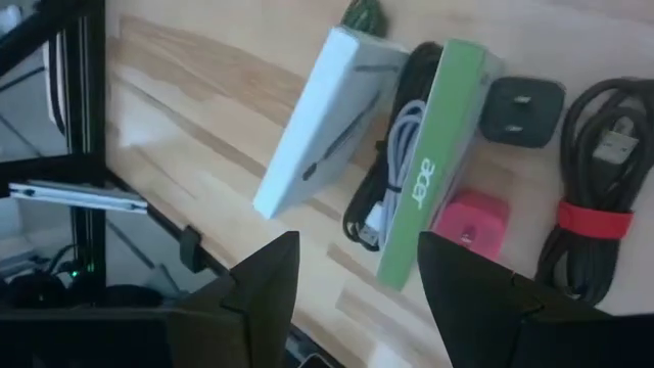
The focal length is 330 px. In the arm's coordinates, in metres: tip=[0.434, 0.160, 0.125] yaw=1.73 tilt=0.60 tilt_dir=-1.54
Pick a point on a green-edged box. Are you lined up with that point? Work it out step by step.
Green-edged box: pixel (434, 153)
Where the gripper would land if lowered vertically: (414, 201)
Offset right in the image ~ 0.007 m
Offset up in the image ~ 0.022 m
Image right, in the arm's axes = (cos(yaw), sin(yaw)) = (cos(1.73), sin(1.73)) = (-0.159, 0.987)
Image up, in the arm's axes = (-sin(yaw), cos(yaw)) = (-0.987, -0.159)
Move = offset right * image right + offset up * image up = 0.007 * (-0.159, 0.987) + 0.022 * (-0.987, -0.159) = (-0.023, 0.003) m
Target = tip + move = (0.434, 0.160) + (-0.023, 0.003) = (0.411, 0.163) m
Distance to move = sqrt((-0.023)**2 + 0.003**2) = 0.023 m
Lined up (within 0.02 m)? 0.023 >= 0.02, so no
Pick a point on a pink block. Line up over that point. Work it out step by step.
Pink block: pixel (472, 224)
Where the gripper would land if lowered vertically: (414, 201)
Offset right in the image ~ 0.018 m
Offset up in the image ~ -0.022 m
Image right, in the arm's axes = (cos(yaw), sin(yaw)) = (cos(1.73), sin(1.73)) = (-0.159, 0.987)
Image up, in the arm's axes = (-sin(yaw), cos(yaw)) = (-0.987, -0.159)
Move = offset right * image right + offset up * image up = 0.018 * (-0.159, 0.987) + (-0.022) * (-0.987, -0.159) = (0.019, 0.021) m
Target = tip + move = (0.434, 0.160) + (0.019, 0.021) = (0.453, 0.181) m
Distance to move = sqrt(0.019**2 + 0.021**2) = 0.028 m
Lined up to begin with (within 0.02 m)? 0.028 >= 0.02, so no
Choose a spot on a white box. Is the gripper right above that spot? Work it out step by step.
White box: pixel (312, 123)
Where the gripper would land if lowered vertically: (414, 201)
Offset right in the image ~ -0.058 m
Offset up in the image ~ 0.031 m
Image right, in the arm's axes = (cos(yaw), sin(yaw)) = (cos(1.73), sin(1.73)) = (-0.159, 0.987)
Image up, in the arm's axes = (-sin(yaw), cos(yaw)) = (-0.987, -0.159)
Move = offset right * image right + offset up * image up = -0.058 * (-0.159, 0.987) + 0.031 * (-0.987, -0.159) = (-0.021, -0.062) m
Target = tip + move = (0.434, 0.160) + (-0.021, -0.062) = (0.413, 0.098) m
Distance to move = sqrt((-0.021)**2 + (-0.062)**2) = 0.065 m
Lined up (within 0.02 m)? 0.065 >= 0.02, so no
